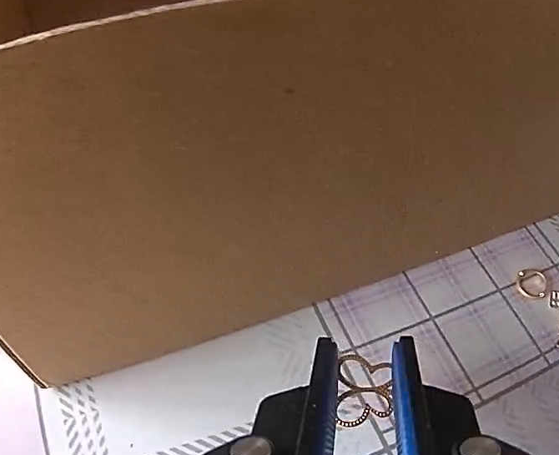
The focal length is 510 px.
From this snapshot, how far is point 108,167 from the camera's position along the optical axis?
9.3 cm

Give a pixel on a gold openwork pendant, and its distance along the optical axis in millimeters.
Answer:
(363, 393), 149 millimeters

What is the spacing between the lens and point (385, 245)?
15.4cm

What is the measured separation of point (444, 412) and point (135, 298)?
0.263ft

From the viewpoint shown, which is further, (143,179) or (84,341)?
(84,341)

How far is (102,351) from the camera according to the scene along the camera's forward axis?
14.1 centimetres

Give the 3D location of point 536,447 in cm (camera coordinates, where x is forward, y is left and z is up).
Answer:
(13.4, -7.7, -6.9)

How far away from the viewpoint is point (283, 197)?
0.389 ft

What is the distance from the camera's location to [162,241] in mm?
115

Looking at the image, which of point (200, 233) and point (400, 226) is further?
point (400, 226)

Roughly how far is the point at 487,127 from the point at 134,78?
9.1 centimetres

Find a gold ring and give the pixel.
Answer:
[529,284]

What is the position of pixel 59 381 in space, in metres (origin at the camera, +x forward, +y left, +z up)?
(0.146, 0.071, -0.047)

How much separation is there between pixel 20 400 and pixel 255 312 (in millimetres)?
85

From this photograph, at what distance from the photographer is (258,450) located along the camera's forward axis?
80 mm

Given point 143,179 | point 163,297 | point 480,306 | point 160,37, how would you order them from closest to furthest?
point 160,37 < point 143,179 < point 163,297 < point 480,306

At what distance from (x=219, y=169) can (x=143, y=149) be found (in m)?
0.02

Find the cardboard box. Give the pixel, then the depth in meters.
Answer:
[278,165], 0.110 meters

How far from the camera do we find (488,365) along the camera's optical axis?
0.15m

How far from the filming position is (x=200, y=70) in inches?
3.30
